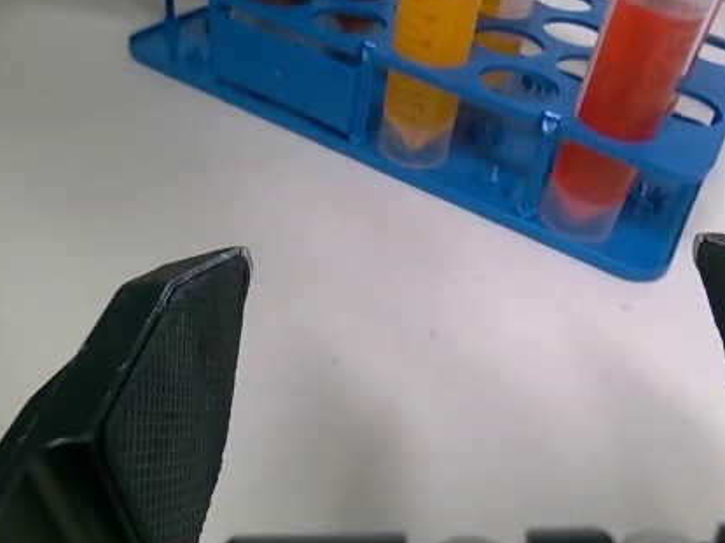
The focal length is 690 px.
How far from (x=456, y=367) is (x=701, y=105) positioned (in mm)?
144

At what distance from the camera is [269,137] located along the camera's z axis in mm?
271

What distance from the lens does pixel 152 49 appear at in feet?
0.990

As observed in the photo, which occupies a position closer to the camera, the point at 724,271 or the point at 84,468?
the point at 84,468

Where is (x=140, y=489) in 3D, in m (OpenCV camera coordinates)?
(-0.021, 0.021, 0.068)

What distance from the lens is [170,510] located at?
0.243ft

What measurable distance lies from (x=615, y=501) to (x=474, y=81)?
0.138m

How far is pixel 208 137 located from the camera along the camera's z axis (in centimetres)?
26.6

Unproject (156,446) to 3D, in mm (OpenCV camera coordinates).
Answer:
(-21, 18, 72)

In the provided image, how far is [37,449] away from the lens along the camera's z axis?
62mm

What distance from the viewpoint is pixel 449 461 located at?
0.172 meters

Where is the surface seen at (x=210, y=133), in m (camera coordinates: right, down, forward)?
(-0.057, -0.053, 0.268)

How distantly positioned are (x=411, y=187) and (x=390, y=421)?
10.5 centimetres

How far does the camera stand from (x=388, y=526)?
0.158 m

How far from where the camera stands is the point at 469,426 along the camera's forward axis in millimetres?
180

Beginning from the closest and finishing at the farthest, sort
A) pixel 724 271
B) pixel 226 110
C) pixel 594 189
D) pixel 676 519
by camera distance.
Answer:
1. pixel 724 271
2. pixel 676 519
3. pixel 594 189
4. pixel 226 110

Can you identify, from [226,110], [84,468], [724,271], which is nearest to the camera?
[84,468]

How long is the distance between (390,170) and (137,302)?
18.8 cm

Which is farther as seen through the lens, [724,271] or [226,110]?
[226,110]

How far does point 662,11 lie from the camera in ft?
0.604

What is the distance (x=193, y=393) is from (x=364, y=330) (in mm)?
121

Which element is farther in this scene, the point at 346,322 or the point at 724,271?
the point at 346,322

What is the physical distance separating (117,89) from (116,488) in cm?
24.7
